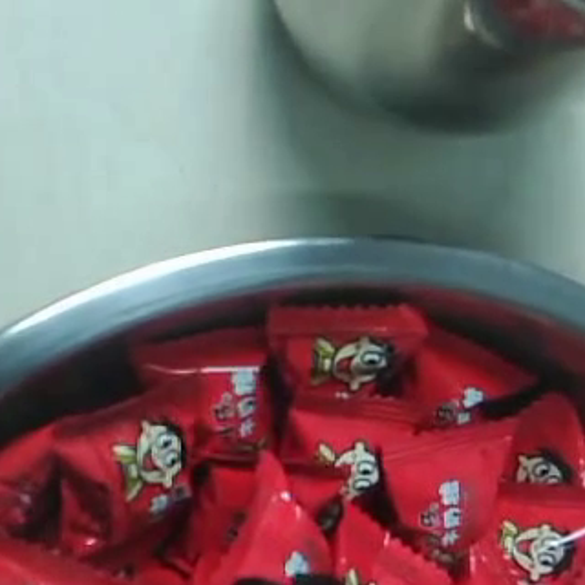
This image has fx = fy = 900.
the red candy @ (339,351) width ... 1.0 inches.
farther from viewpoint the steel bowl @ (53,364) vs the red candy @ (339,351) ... The red candy.
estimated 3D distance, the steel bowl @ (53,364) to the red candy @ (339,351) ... 2.1 inches.
